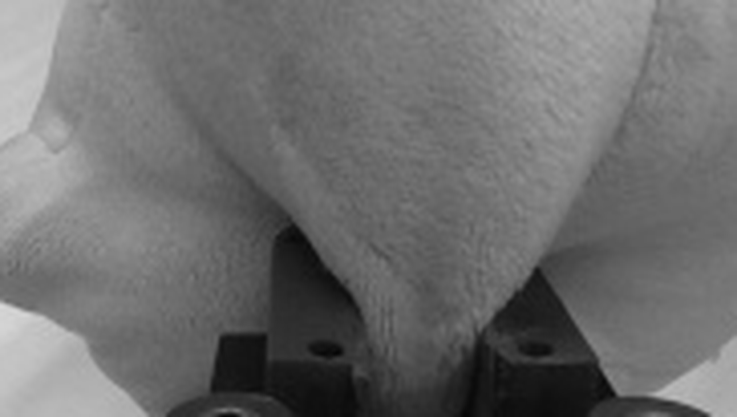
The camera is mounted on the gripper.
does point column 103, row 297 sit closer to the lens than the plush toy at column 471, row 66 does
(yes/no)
No.
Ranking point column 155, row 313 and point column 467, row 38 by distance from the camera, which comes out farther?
Point column 155, row 313.
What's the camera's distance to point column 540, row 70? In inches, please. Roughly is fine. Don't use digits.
Three inches.
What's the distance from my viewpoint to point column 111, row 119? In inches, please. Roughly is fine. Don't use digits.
Four inches.
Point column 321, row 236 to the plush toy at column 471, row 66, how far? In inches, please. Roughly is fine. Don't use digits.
One inch.
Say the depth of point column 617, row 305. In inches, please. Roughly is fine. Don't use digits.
Five inches.
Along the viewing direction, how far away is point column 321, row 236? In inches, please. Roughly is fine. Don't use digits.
Three inches.
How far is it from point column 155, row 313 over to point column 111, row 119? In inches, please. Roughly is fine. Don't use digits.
One inch.
